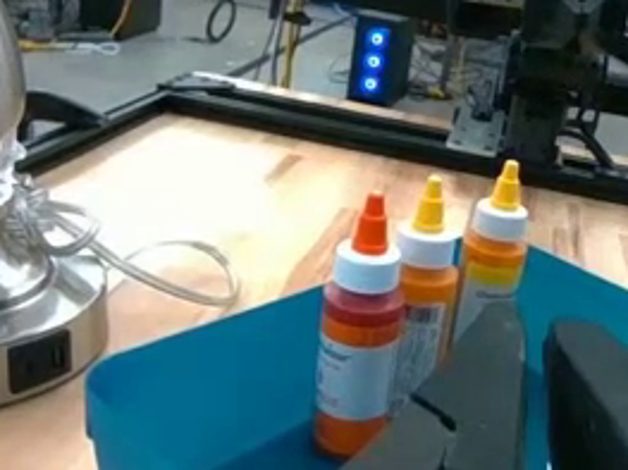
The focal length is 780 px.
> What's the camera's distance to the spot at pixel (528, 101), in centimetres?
~79.9 centimetres
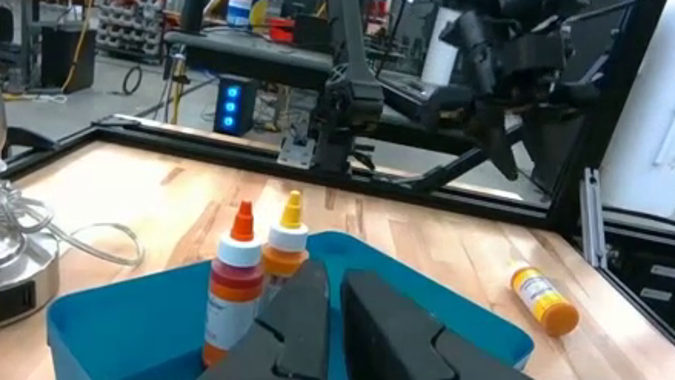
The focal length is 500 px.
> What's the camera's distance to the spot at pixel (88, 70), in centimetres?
~399.9 centimetres
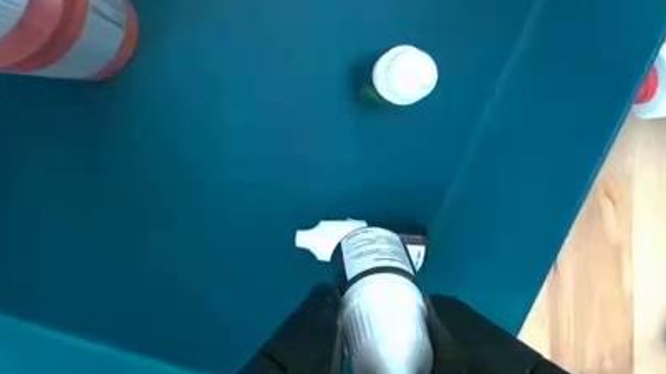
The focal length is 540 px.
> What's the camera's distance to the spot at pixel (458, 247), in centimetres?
~19.8 centimetres
